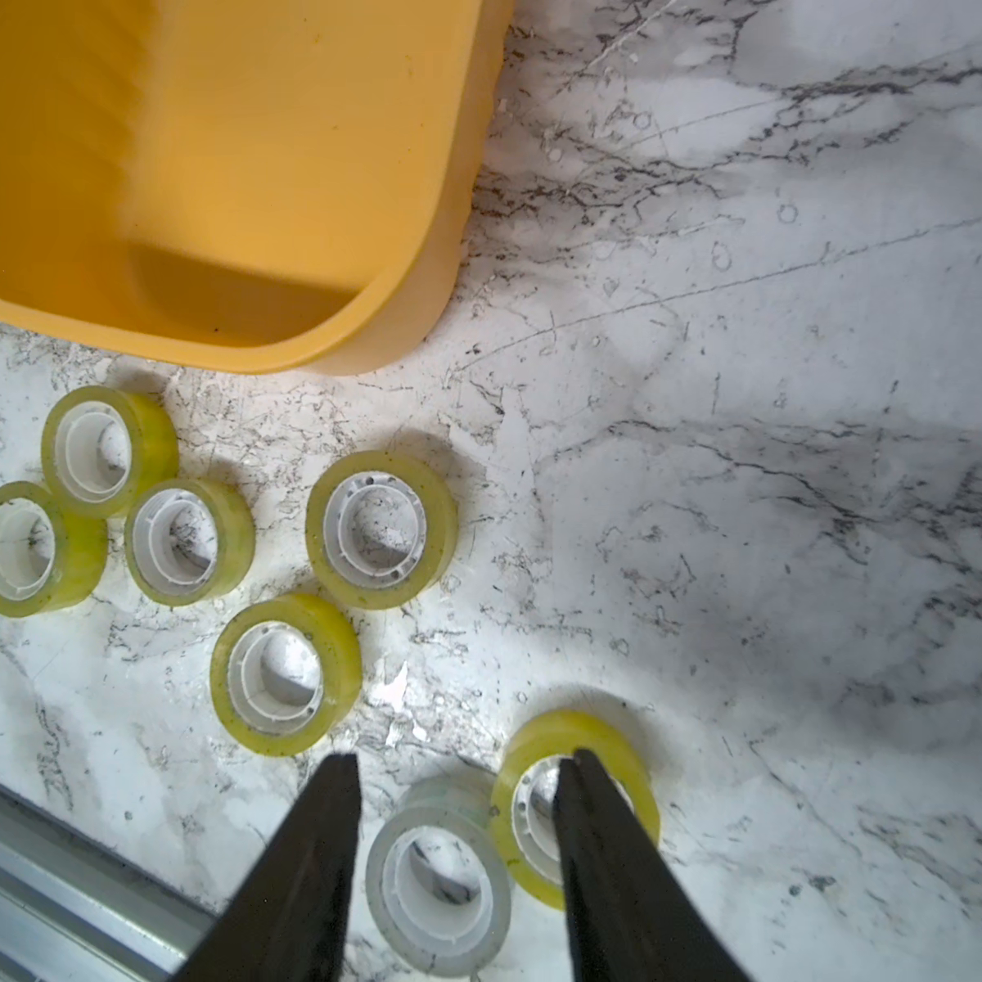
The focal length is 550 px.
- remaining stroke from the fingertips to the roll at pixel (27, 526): 5.1 in
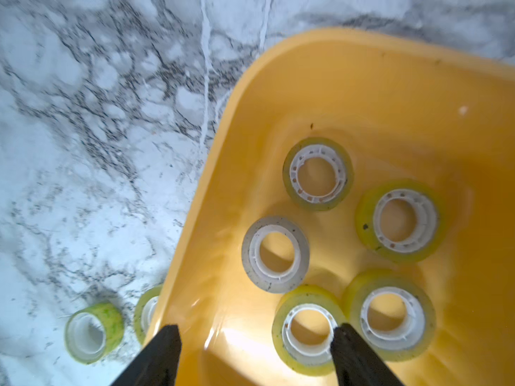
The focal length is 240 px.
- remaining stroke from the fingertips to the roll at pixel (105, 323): 2.6 in
